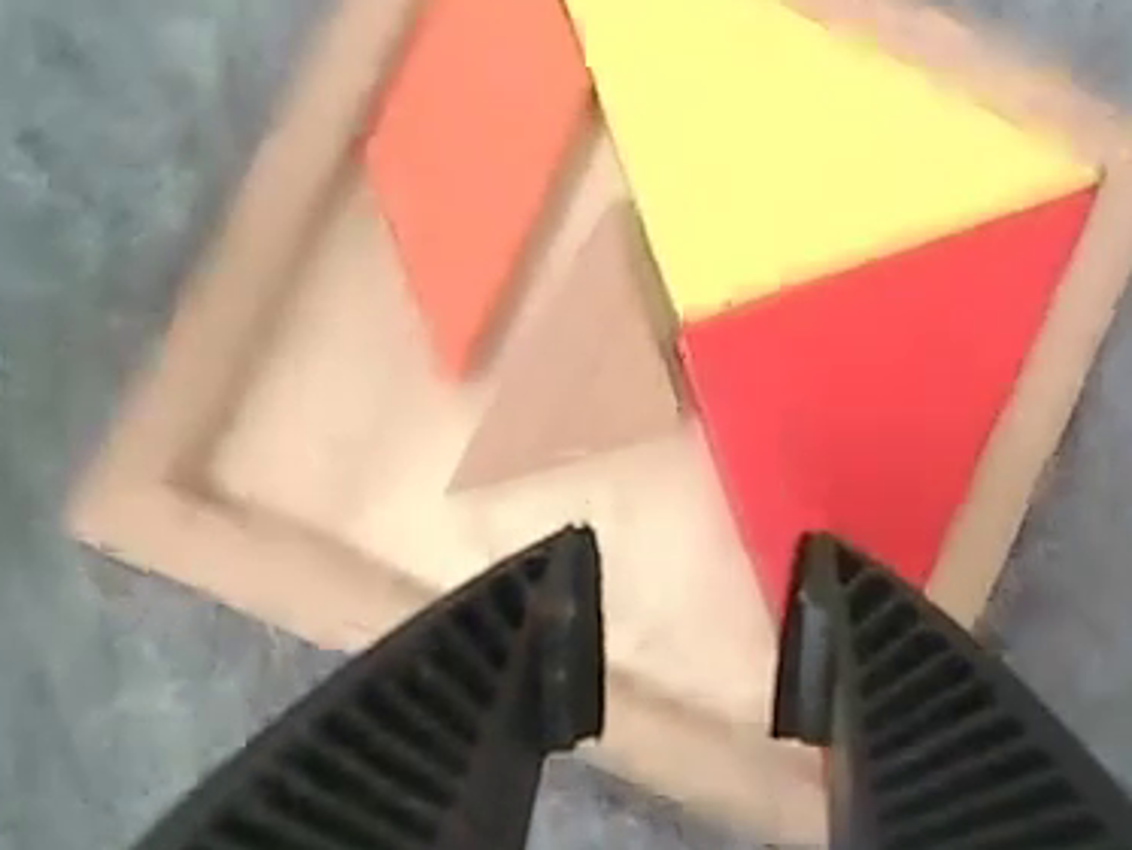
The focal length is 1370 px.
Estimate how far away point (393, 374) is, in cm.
19.9
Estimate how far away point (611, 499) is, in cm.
20.2
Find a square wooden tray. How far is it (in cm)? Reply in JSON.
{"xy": [335, 438], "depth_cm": 19.8}
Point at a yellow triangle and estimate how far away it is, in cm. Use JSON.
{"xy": [772, 116], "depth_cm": 20.1}
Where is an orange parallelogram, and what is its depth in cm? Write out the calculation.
Pixel: (474, 129)
Opposite edges: (391, 80), (570, 163)
Size in the image = √((570 - 391)² + (163 - 80)²) = 197 px
Physical size ≈ 2.7 cm
Depth = focal length × physical size / size in the image = 1370 × 2.7 / 197 = 18.8 cm
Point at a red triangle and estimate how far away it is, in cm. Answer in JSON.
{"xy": [863, 374], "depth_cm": 20.0}
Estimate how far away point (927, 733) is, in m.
0.103
